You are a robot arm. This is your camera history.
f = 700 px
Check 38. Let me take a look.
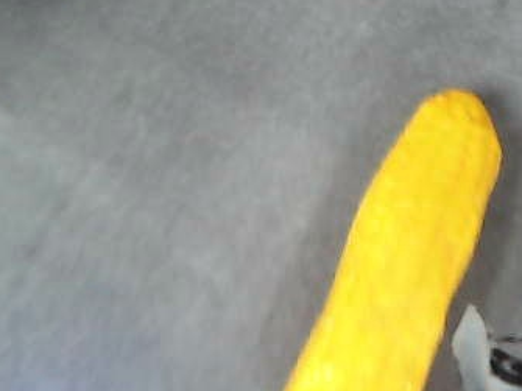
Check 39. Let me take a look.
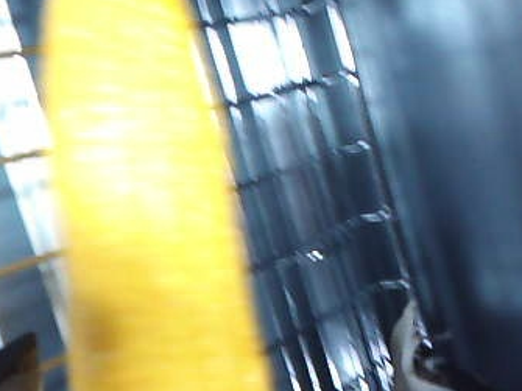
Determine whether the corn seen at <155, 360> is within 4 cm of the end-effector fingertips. yes
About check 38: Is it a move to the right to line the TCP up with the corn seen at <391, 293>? yes
